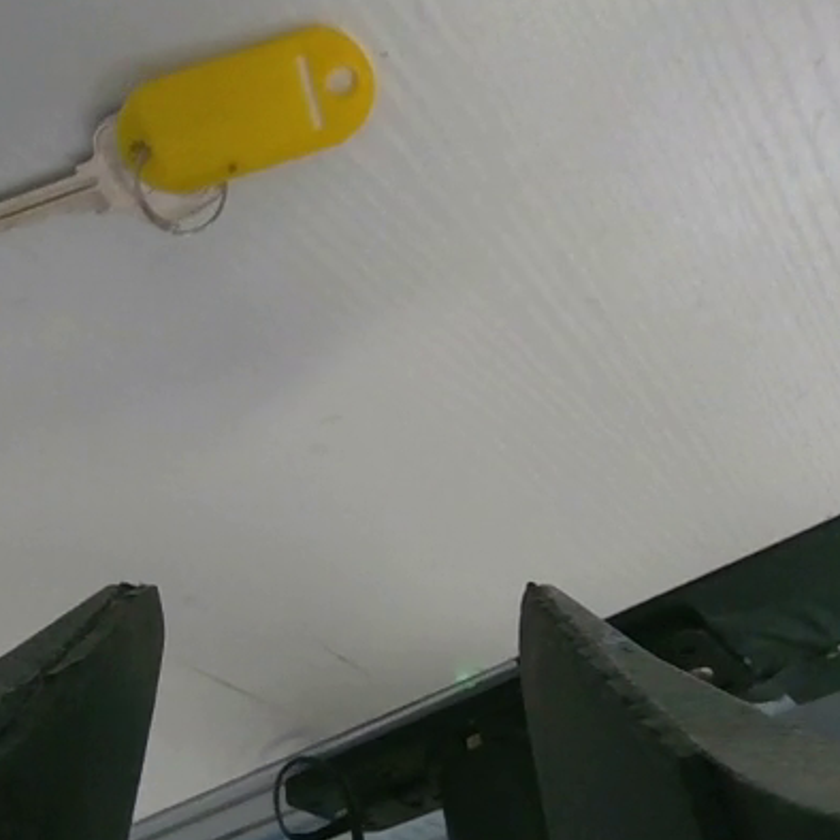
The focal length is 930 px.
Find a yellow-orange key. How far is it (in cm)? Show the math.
Location: (244, 111)
Edges: (120, 153), (371, 69)
Size in the image = √((371 − 120)² + (153 − 69)²) = 265 px
Physical size ≈ 5.0 cm
Distance = focal length × physical size / size in the image = 930 × 5.0 / 265 = 17.5 cm
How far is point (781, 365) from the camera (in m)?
0.241
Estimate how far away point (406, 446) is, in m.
0.254
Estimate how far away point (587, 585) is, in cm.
31.6
